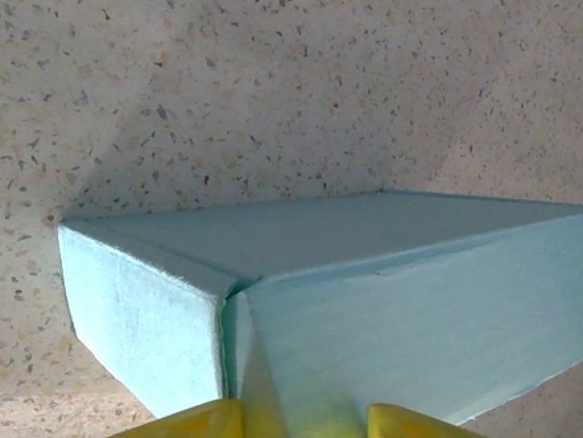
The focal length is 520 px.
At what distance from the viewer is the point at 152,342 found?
115 mm

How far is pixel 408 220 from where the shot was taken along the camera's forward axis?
15.2 centimetres

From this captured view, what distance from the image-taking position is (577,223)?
16.0 cm

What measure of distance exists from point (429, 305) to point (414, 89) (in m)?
0.174

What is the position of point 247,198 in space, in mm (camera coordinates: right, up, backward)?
(-18, 8, -208)

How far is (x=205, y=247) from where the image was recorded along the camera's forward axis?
11.8 centimetres

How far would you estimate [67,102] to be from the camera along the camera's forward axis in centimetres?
16.0

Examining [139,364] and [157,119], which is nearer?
[139,364]

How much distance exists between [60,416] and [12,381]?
2.1cm

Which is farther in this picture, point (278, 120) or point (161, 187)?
point (278, 120)

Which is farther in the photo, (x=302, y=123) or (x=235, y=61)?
(x=302, y=123)

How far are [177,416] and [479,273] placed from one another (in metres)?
0.080

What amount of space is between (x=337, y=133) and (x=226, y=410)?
167 mm

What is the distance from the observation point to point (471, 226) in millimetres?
142

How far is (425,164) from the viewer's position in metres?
0.274

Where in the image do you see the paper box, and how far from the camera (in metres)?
[429,294], 0.112 metres

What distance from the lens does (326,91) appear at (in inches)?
8.83

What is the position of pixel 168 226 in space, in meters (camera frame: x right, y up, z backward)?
(-0.036, -0.002, -0.150)
